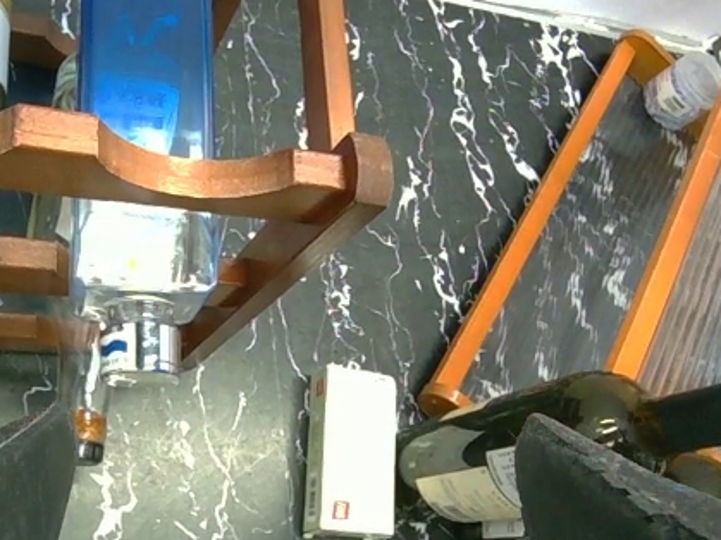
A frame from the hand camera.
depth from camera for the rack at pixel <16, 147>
Approximately 23.0 cm
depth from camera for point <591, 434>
Approximately 37.8 cm
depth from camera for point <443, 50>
Approximately 72.0 cm
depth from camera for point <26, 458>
Approximately 11.8 cm
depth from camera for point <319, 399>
Approximately 50.9 cm
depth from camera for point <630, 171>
Approximately 78.2 cm
